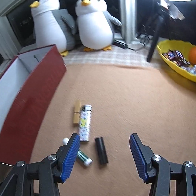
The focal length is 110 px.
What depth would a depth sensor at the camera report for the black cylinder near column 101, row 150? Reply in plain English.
The black cylinder near column 101, row 150 sits 186 mm from the camera.
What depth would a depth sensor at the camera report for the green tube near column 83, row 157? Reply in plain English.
The green tube near column 83, row 157 sits 182 mm from the camera.
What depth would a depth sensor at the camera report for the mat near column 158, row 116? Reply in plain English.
The mat near column 158, row 116 sits 217 mm from the camera.
